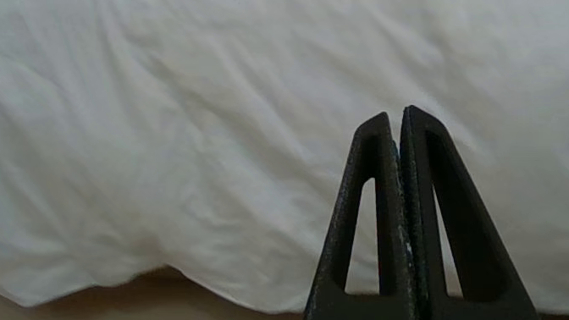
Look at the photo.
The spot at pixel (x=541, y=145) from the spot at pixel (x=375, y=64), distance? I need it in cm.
19.0
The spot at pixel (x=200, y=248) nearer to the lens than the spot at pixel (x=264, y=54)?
no
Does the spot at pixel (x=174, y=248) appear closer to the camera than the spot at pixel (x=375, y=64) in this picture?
no
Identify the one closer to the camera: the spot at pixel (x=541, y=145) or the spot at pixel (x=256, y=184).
spot at pixel (x=541, y=145)
